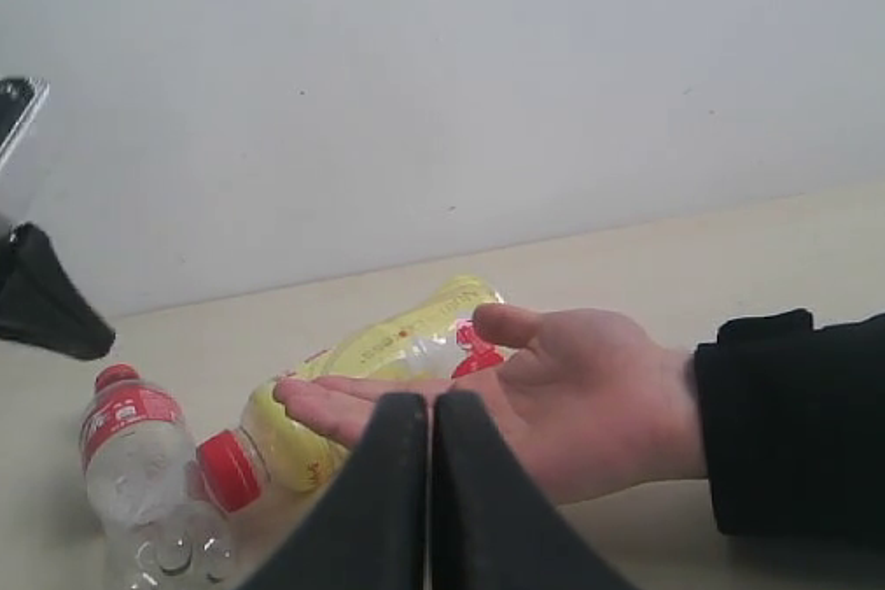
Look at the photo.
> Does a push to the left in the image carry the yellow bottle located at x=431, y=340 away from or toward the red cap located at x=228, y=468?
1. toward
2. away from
1
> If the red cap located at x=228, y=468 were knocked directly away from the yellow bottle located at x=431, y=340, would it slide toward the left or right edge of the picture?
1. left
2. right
1
